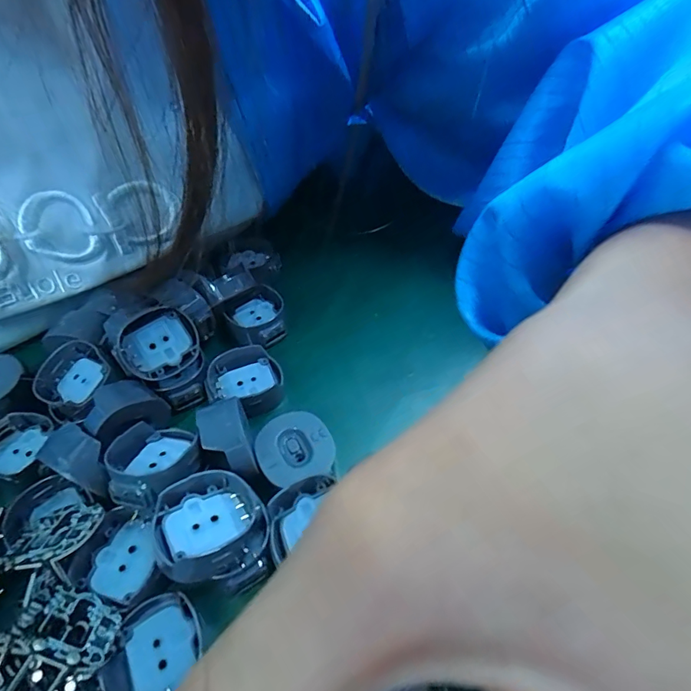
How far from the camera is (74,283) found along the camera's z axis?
0.588 ft

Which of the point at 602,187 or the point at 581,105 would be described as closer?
the point at 602,187

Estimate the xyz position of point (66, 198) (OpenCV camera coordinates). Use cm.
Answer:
(-9.9, -5.2, 15.8)

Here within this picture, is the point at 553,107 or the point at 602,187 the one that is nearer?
the point at 602,187

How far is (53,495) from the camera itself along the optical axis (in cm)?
14.6

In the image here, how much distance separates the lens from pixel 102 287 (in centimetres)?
18.4

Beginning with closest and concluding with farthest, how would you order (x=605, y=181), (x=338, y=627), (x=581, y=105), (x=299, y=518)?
(x=338, y=627) < (x=605, y=181) < (x=299, y=518) < (x=581, y=105)

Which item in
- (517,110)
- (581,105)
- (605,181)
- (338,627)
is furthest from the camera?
(517,110)

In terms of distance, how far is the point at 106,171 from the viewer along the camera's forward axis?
15.2 centimetres

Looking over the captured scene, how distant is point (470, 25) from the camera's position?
16.4 centimetres

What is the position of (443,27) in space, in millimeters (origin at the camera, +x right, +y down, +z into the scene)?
(37, -120, 168)

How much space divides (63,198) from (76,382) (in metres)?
0.07

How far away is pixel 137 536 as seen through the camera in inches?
5.37

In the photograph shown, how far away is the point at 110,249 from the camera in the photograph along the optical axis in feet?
0.57

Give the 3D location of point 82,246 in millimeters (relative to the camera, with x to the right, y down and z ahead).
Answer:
(-101, -38, 170)

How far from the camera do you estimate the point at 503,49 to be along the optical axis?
0.17 meters

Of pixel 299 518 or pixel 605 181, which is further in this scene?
pixel 299 518

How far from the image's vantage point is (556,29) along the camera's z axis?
0.15m

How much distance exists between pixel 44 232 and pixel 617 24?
20.9cm

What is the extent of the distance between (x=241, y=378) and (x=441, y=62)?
0.484 ft

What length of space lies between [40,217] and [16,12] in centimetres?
6.1

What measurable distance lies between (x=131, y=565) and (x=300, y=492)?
0.05m

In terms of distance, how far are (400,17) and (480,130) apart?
52mm
